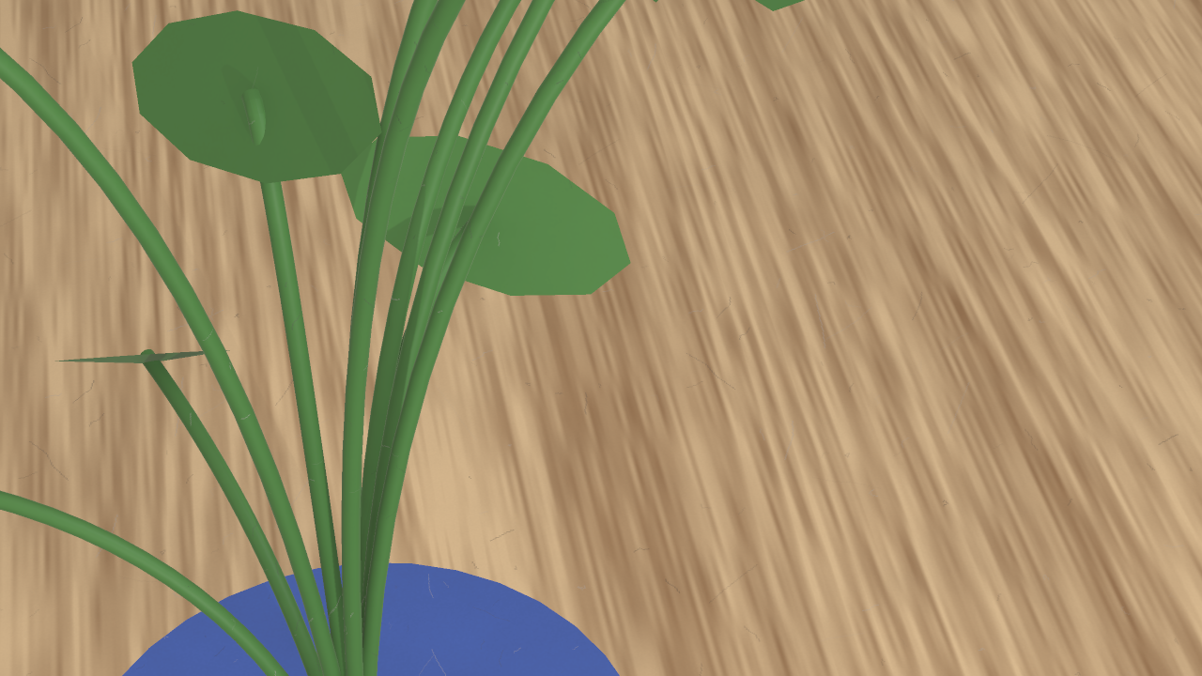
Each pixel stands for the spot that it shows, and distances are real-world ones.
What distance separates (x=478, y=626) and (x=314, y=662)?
0.056 m

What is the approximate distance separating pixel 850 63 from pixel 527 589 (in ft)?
1.088

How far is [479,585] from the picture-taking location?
579 millimetres

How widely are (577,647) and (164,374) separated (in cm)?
12.4

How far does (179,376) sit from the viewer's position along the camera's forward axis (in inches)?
32.45

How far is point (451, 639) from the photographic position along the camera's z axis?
1.856ft

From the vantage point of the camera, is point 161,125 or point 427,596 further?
point 427,596

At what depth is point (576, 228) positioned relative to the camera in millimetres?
484

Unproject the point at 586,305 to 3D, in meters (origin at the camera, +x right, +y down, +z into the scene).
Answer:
(-0.006, -0.012, 0.853)

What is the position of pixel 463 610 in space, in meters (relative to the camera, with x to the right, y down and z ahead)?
(-0.036, 0.071, 0.573)

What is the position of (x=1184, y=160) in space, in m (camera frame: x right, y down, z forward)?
(0.242, -0.074, 0.918)

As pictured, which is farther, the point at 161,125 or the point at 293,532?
the point at 293,532

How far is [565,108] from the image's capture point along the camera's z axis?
94.7 cm

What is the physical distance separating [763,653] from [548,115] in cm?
30.4

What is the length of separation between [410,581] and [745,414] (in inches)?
9.94

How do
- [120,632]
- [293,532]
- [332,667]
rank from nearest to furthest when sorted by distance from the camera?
[293,532] < [332,667] < [120,632]

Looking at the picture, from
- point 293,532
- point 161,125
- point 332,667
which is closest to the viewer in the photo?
point 161,125

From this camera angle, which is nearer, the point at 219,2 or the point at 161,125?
the point at 161,125

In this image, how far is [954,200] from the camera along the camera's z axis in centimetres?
89.9

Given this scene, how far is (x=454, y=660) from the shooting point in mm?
561

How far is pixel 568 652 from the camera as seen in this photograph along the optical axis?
0.562 m

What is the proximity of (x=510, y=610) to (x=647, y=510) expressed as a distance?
0.671ft

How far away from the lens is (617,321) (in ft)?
2.775
